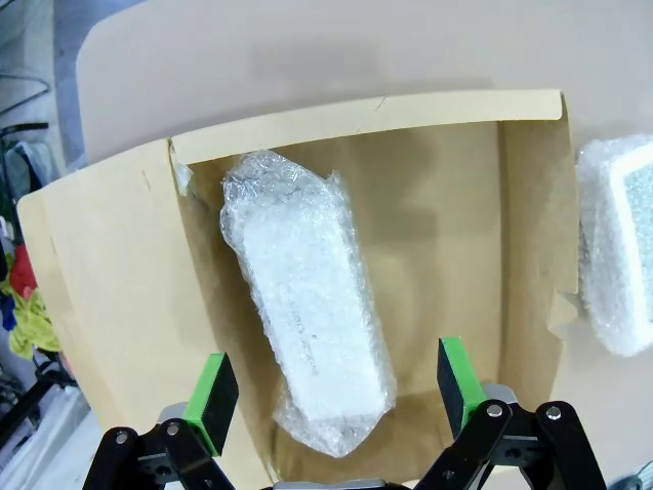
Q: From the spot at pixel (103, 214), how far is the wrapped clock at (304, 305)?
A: ~121 mm
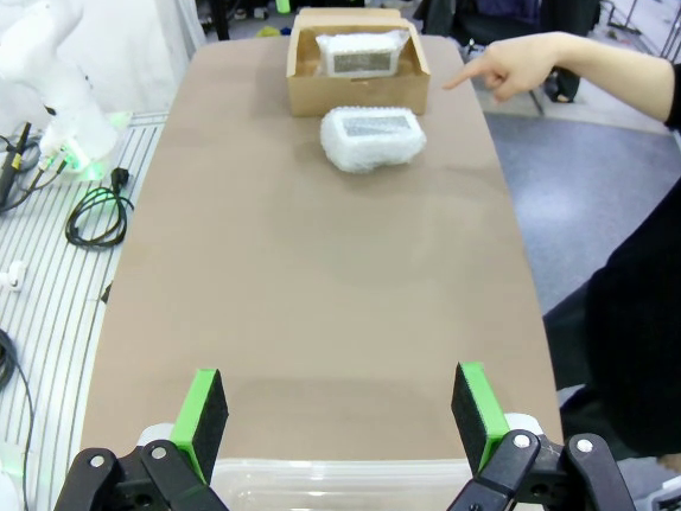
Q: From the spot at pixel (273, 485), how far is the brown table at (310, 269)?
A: ~289 mm
